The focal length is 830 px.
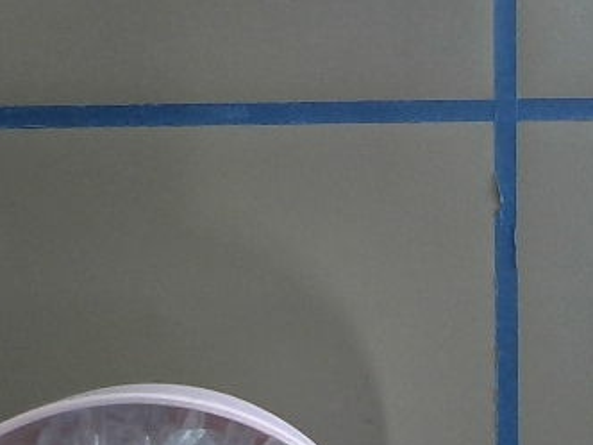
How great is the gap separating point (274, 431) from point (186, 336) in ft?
0.35

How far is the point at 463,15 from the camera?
364 millimetres

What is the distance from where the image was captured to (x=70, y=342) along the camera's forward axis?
377 millimetres

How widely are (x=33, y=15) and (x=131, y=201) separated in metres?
0.09

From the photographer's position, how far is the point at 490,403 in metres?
0.38

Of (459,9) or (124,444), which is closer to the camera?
(124,444)

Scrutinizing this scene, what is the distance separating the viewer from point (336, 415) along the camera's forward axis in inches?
15.02

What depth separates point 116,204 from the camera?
37.1 centimetres

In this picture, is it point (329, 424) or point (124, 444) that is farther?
point (329, 424)

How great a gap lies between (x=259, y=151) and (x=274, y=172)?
0.01 metres

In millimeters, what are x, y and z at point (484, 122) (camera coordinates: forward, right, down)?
(369, 85, -45)

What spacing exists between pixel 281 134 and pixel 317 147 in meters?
0.02

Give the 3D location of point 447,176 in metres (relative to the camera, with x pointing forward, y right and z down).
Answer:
(0.371, 0.068, -0.021)

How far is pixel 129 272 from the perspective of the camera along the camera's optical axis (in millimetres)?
374

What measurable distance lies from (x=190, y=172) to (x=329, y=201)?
64 millimetres

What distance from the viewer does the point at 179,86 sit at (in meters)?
0.37

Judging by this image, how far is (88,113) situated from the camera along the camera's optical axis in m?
0.37

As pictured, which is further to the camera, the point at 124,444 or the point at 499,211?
the point at 499,211

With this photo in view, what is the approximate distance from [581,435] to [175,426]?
0.19 metres

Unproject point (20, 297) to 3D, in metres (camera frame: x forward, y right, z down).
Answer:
(0.375, -0.123, 0.033)

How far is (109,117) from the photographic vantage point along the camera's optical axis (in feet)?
1.21
